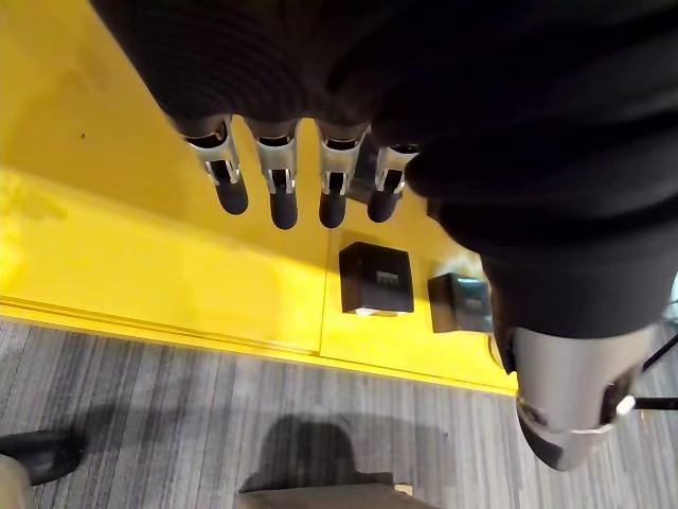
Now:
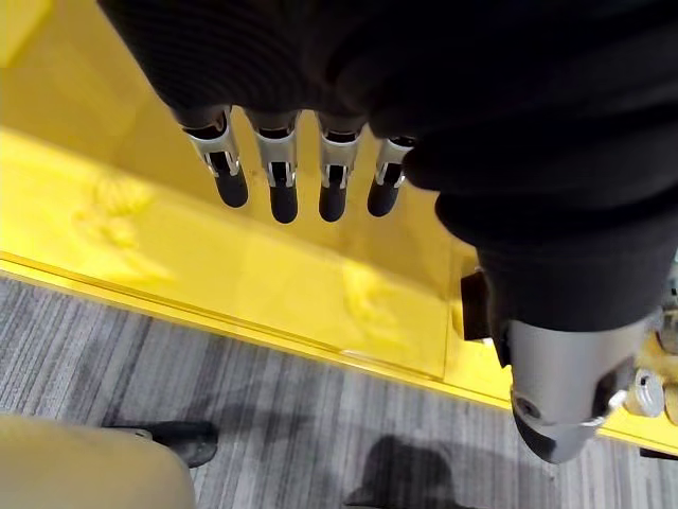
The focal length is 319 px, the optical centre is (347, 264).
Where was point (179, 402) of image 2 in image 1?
[28, 411]
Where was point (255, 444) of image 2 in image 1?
[131, 446]
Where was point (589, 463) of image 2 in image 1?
[479, 416]
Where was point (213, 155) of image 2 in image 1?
on the gripper
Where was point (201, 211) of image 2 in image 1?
[14, 184]
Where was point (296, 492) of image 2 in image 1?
[182, 488]
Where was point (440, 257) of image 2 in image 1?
[319, 233]
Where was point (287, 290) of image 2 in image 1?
[134, 272]
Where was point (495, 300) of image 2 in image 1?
on the gripper
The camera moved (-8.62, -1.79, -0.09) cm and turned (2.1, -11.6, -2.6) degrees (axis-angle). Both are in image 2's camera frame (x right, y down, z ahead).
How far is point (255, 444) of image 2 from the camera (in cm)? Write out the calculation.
Same point in image 1: (131, 446)
Lens distortion: small
Without the rotation = (131, 446) rotated by (-2.1, 11.6, 2.6) degrees = (204, 433)
Parallax in x = 204 − 255 = -51 px
Pixels from centre = 204 − 347 = -143 px
Depth = (focal length × move right − pixels from centre × move ahead) / parallax = (319 × (-8.62) − (-143) × (-0.09)) / (-51) = (-2749.78 − 12.87) / (-51) = -2762.65 / (-51) = 54.2 cm
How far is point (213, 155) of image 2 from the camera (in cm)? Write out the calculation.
Same point in image 1: it moves with the camera, so can't triangulate
Estimated depth ≈ 12.1 cm
